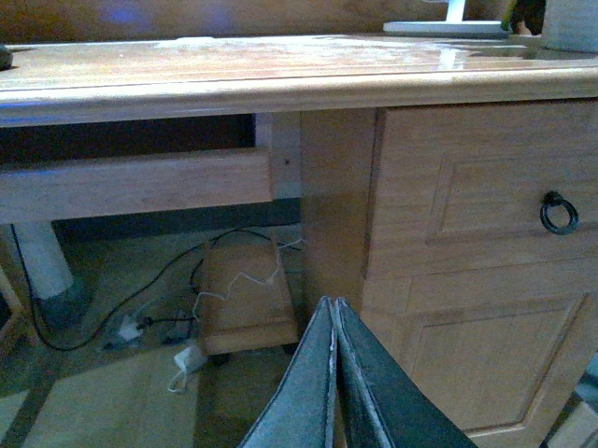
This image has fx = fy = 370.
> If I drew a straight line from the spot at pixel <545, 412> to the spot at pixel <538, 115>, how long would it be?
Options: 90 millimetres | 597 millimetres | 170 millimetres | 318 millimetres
597 millimetres
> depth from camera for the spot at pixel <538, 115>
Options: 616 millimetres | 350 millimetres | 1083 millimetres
350 millimetres
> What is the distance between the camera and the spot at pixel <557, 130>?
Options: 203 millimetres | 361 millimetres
361 millimetres
